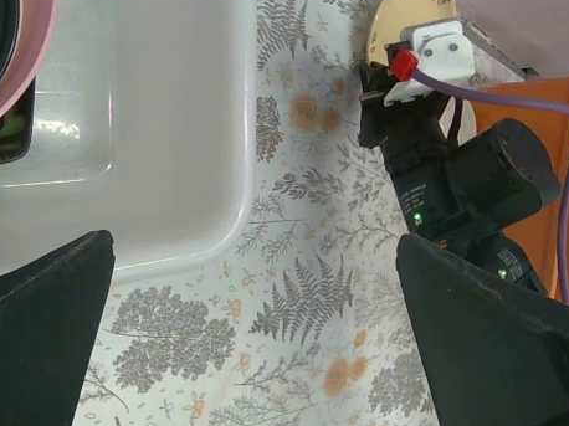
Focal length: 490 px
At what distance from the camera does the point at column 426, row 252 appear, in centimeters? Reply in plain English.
The estimated depth of the point at column 426, row 252 from the camera is 13.0cm.
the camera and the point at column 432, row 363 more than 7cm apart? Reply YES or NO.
YES.
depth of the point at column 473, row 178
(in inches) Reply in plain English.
The point at column 473, row 178 appears at a camera distance of 14.5in.
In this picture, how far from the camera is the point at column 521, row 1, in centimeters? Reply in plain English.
In camera coordinates, the point at column 521, row 1 has a depth of 62.9cm.
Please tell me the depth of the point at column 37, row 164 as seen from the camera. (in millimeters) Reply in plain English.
The depth of the point at column 37, row 164 is 318mm.
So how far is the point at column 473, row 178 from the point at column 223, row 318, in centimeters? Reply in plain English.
Measured in 3D, the distance from the point at column 473, row 178 to the point at column 223, row 318 is 24.9cm.
